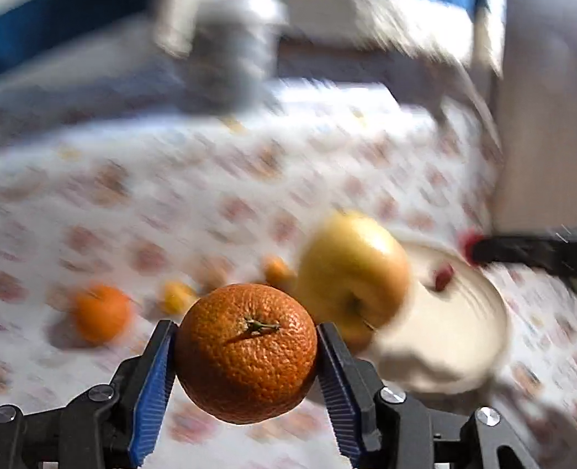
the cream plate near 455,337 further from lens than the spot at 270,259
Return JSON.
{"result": false}

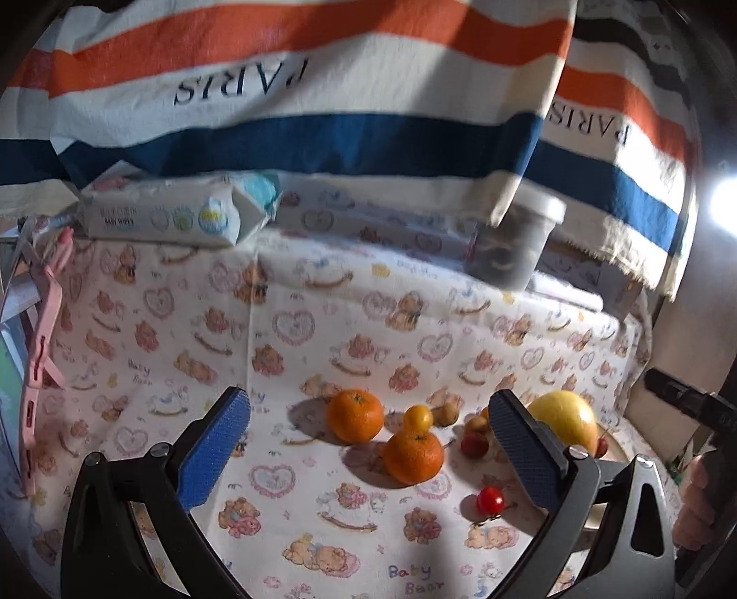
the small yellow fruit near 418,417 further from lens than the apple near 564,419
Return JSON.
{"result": true}

